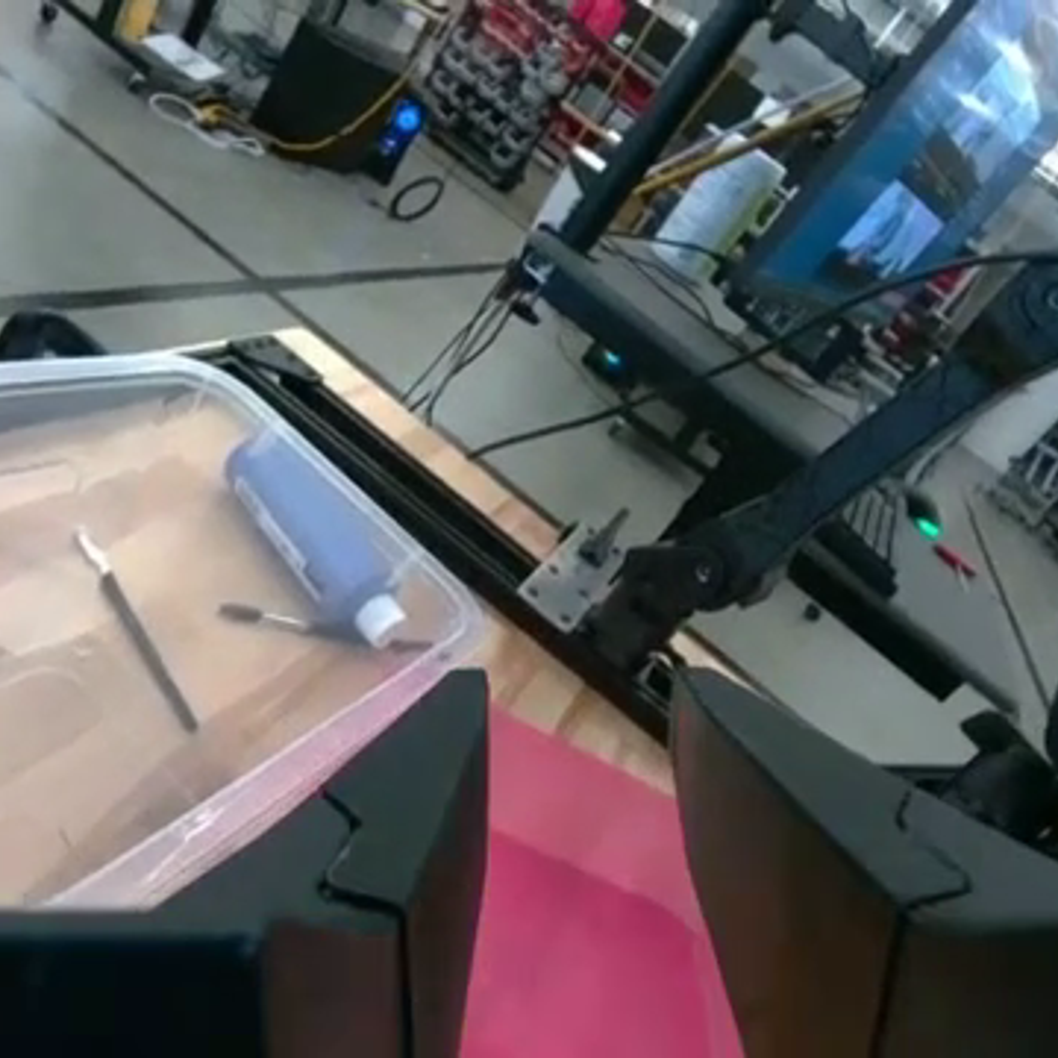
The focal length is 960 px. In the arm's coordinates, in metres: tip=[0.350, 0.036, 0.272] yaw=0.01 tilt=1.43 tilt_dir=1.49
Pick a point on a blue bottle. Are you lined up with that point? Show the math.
Blue bottle: pixel (277, 483)
Spot straight below the gripper: below the picture
Offset right in the picture ≈ -0.029 m
Offset up in the picture ≈ 0.296 m
Picture right, in the arm's axes = (cos(yaw), sin(yaw)) = (cos(0.01), sin(0.01)) = (1.000, 0.010)
Picture up, in the arm's axes = (-sin(yaw), cos(yaw)) = (-0.010, 1.000)
Move = offset right × picture right + offset up × picture up = -0.029 × (1.000, 0.010) + 0.296 × (-0.010, 1.000) = (-0.032, 0.296) m
New position = tip + move = (0.350, 0.036) + (-0.032, 0.296) = (0.318, 0.332) m
Distance to move = √((-0.032)² + 0.296²) = 0.298 m
Lined up (within 0.02 m)? 0.298 ≥ 0.02, so no
